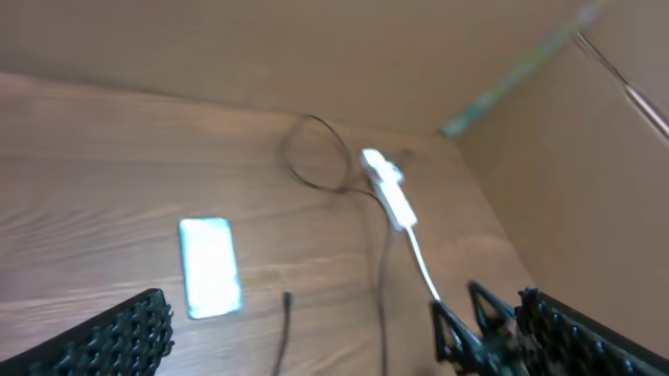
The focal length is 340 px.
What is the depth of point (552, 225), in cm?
93.1
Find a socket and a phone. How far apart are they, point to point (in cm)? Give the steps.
Socket: at (389, 188), depth ≈ 82.0 cm
Phone: at (209, 266), depth ≈ 52.6 cm
Gap across the image ≈ 34.7 cm
Depth gap = 82.0 − 52.6 = 29.4 cm
Distance = √(gap across the image² + depth gap²) = √(34.7² + 29.4²) = 45.5 cm
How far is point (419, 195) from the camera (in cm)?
91.6
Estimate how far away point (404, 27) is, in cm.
71.2
